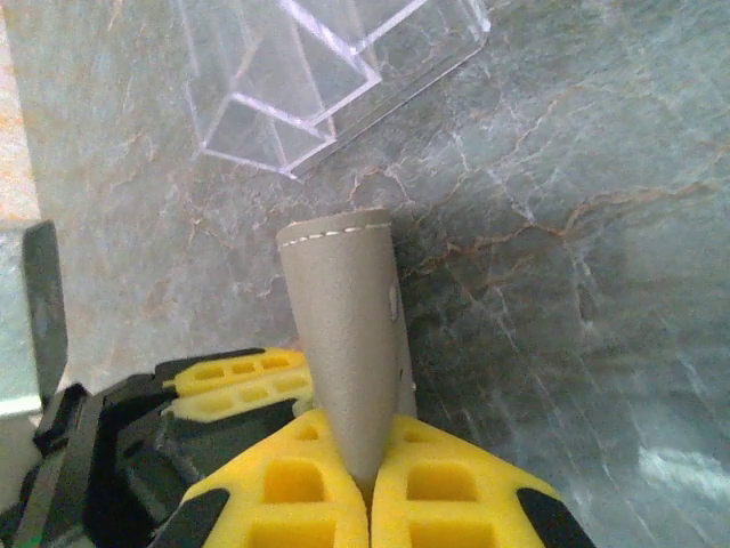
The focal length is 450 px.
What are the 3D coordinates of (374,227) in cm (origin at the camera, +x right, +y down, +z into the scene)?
(0.1, -0.7, 7.0)

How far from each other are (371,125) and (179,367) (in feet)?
0.347

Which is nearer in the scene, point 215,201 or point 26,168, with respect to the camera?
point 215,201

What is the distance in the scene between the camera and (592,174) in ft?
0.335

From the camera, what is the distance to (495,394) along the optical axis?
0.422 ft

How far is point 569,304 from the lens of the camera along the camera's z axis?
4.33 inches

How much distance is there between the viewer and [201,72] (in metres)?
0.223

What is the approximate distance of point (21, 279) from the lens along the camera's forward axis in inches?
3.90

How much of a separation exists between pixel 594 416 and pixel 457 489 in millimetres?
56

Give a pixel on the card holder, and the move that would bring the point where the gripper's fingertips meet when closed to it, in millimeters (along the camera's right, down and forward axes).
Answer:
[342, 331], offset (-4, -26, -25)

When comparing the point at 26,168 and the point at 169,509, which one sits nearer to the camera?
the point at 169,509

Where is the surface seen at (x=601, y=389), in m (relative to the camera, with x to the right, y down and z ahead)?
(0.056, 0.029, 0.107)

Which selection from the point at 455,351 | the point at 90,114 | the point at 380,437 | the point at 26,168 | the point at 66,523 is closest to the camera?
the point at 380,437

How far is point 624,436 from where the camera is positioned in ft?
0.344

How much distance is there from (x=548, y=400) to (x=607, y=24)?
90 mm

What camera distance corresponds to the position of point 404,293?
0.148 meters

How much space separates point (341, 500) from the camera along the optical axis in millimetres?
61
